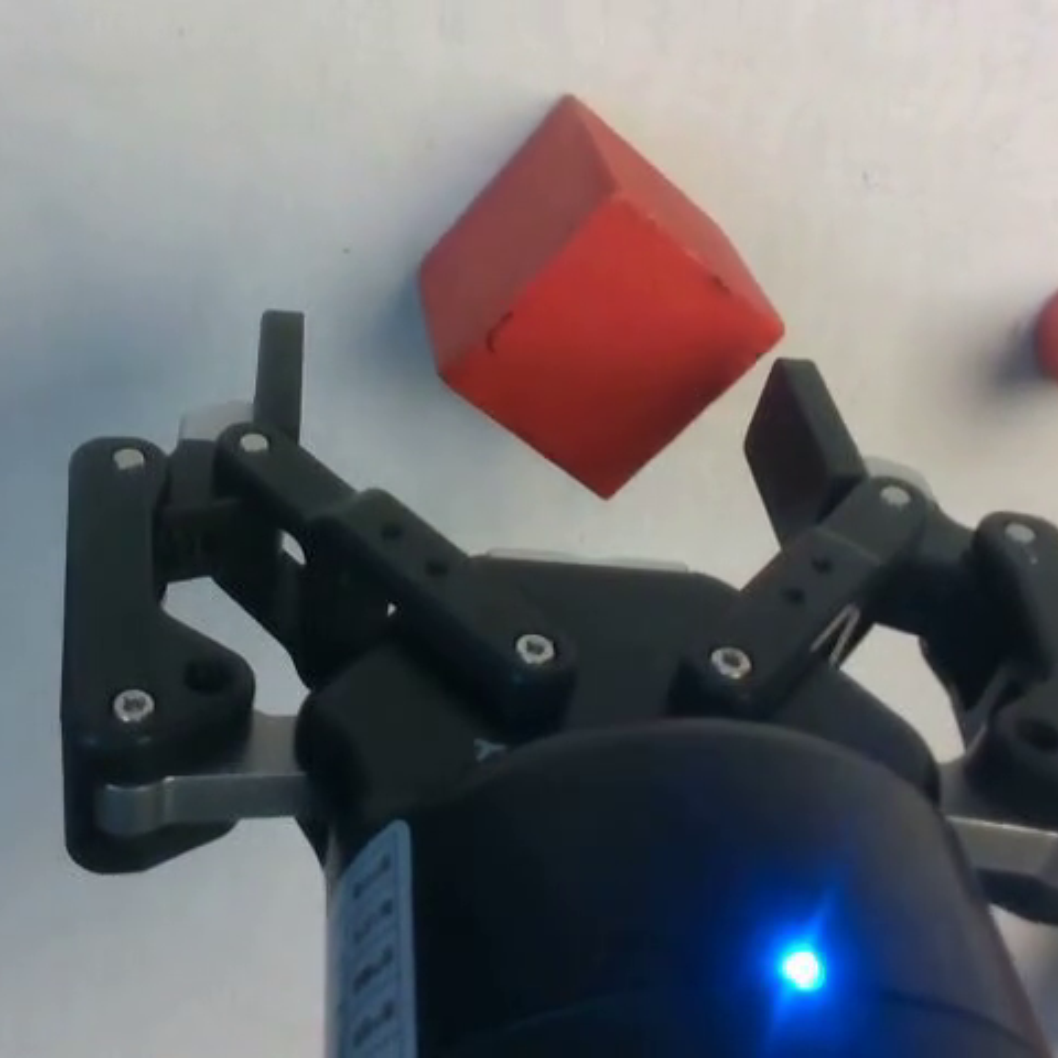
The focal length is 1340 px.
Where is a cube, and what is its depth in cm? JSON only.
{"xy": [594, 289], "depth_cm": 24.8}
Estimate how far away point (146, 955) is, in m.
0.438
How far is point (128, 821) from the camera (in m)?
0.144
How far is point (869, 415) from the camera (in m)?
0.329
